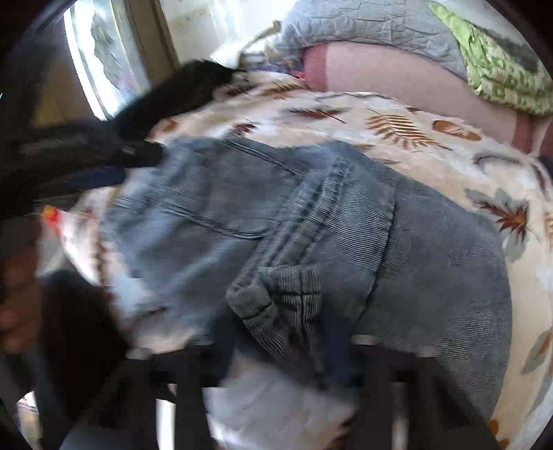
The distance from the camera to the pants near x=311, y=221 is 15 cm.
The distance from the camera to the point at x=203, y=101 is 52 cm.
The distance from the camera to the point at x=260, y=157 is 22 cm.
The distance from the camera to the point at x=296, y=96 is 47 cm.
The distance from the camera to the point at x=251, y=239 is 16 cm.
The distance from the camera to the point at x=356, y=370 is 6 cm.
